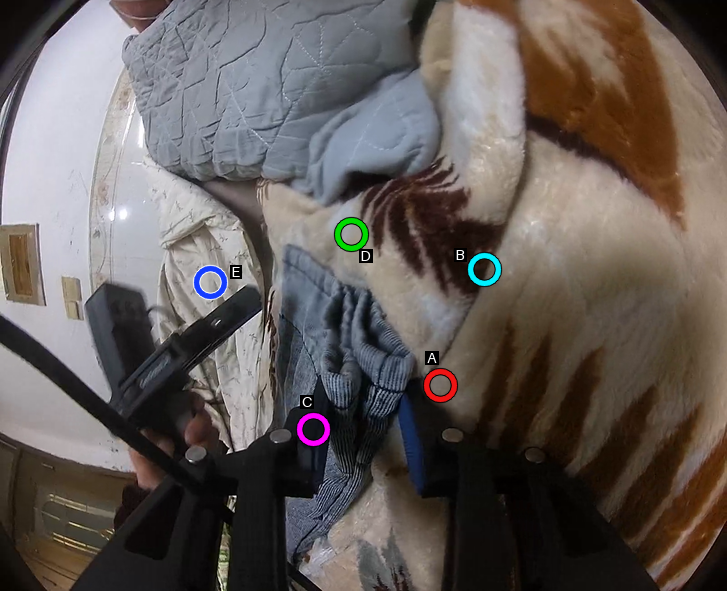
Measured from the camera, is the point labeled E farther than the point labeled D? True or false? true
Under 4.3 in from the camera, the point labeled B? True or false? true
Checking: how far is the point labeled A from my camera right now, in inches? Roughly 3.8 in from the viewpoint.
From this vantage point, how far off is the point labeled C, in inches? I'd say 3.4 in.
